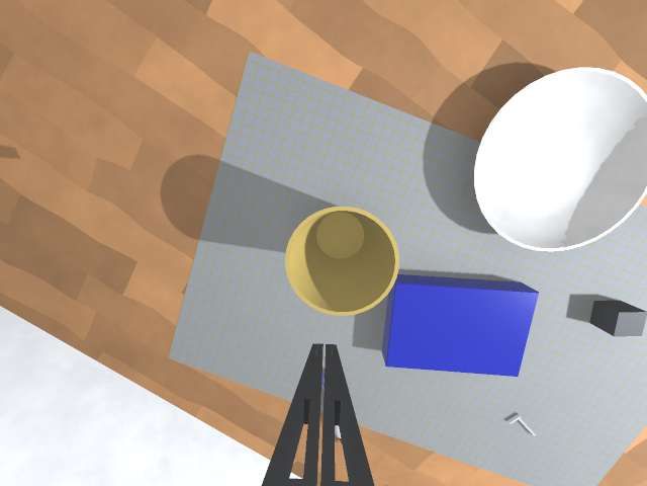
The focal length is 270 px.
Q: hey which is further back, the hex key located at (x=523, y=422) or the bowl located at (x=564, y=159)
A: hex key
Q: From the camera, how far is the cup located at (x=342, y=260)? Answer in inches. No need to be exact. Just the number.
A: 12
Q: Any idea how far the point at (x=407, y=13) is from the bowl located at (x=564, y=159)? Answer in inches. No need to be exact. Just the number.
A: 8
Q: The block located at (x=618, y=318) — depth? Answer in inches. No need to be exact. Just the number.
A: 11
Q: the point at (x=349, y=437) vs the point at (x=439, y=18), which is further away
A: point at (x=439, y=18)
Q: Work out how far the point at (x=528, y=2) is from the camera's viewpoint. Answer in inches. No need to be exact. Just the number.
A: 10
